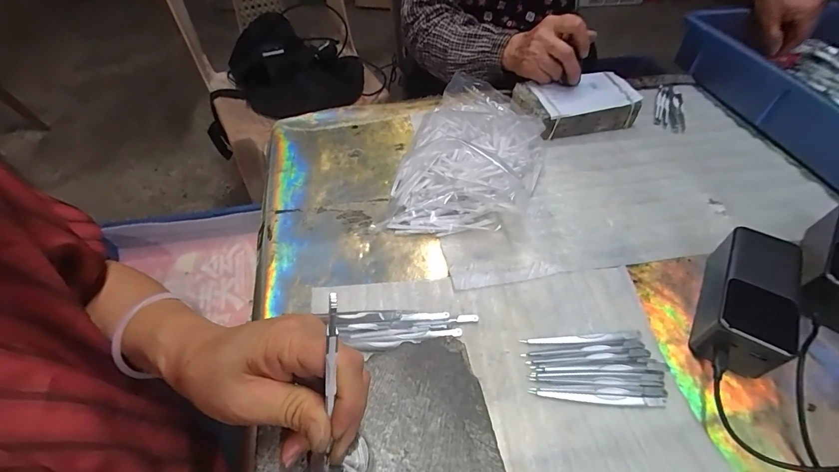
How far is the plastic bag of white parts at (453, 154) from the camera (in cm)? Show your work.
Endpoints: (486, 82), (410, 233)
Actual size ≈ 20.6 cm
Size in pixels = √((486 - 410)² + (233 - 82)²) = 169 px
Focal length ≈ 370 px
Distance = focal length · actual size / size in pixels = 370 · 20.6 / 169 = 45.1 cm
